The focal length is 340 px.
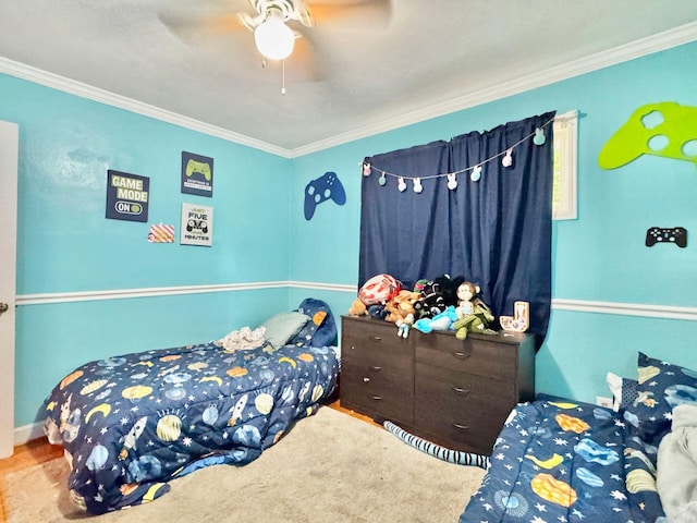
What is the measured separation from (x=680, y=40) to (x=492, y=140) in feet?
3.24

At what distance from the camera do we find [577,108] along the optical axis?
2.08 meters

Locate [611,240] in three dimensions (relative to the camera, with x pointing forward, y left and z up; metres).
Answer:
(1.96, -1.54, 0.12)

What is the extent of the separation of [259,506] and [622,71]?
10.0 ft

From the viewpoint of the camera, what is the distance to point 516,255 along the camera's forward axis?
7.36 feet

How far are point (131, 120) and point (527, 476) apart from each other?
3363 mm

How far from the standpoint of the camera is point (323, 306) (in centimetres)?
337

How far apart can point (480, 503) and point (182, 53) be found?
2645 millimetres

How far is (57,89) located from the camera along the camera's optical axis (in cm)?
232

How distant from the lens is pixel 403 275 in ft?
9.23

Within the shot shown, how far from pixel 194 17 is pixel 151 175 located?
1.46 metres

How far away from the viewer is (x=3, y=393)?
2061 millimetres

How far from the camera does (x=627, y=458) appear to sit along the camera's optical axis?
1307 mm

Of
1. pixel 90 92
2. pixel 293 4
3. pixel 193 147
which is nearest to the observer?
pixel 293 4

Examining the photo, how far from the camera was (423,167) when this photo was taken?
2719 mm

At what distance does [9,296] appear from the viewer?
208 cm

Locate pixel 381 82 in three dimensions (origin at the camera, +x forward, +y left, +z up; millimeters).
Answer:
(2316, -229, 1237)

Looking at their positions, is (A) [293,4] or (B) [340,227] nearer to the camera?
(A) [293,4]

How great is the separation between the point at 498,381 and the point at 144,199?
2.90 metres

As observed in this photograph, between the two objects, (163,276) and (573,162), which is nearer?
(573,162)

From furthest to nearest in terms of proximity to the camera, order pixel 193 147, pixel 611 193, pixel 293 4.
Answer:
pixel 193 147
pixel 611 193
pixel 293 4

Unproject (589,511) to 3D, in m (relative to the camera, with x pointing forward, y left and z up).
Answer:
(1.06, -0.76, -0.79)

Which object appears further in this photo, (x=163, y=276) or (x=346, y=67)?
(x=163, y=276)
